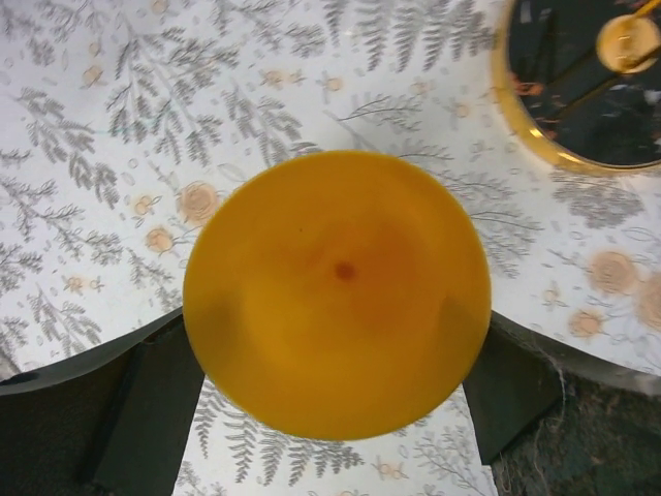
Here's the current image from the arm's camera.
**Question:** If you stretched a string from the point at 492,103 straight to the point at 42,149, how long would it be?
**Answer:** About 31.5 cm.

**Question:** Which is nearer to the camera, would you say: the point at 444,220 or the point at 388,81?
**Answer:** The point at 444,220.

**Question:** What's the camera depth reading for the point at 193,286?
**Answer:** About 11.7 cm.

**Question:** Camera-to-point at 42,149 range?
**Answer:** About 28.5 cm.

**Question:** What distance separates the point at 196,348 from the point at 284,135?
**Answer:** About 19.3 cm.

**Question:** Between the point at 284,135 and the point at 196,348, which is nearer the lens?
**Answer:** The point at 196,348.

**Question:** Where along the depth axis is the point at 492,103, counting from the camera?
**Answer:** About 26.9 cm.

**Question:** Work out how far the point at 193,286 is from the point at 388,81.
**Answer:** About 21.4 cm.

